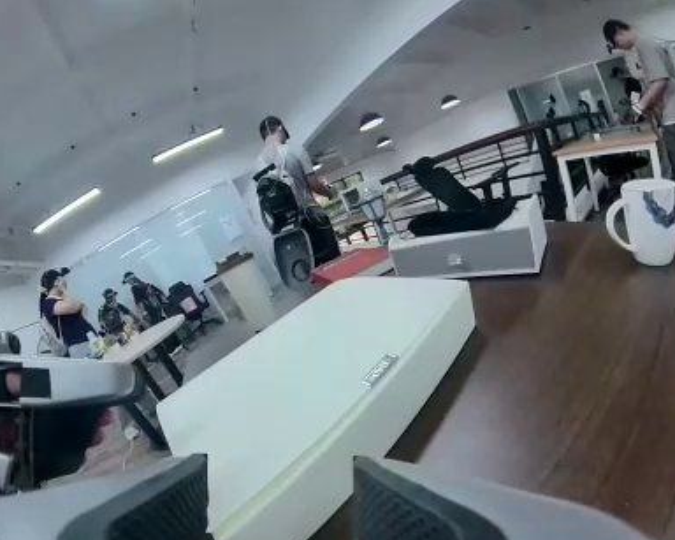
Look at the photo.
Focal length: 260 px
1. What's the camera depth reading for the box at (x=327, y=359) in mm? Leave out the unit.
228
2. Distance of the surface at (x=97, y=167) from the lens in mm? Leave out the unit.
3420
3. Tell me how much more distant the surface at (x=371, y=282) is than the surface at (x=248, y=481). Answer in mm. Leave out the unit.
264
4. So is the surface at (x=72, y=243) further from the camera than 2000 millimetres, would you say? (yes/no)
yes
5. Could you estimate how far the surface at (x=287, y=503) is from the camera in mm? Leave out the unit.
113
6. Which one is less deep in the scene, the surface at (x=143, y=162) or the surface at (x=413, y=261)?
surface at (x=413, y=261)
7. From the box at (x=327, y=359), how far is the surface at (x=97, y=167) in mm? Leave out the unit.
5492
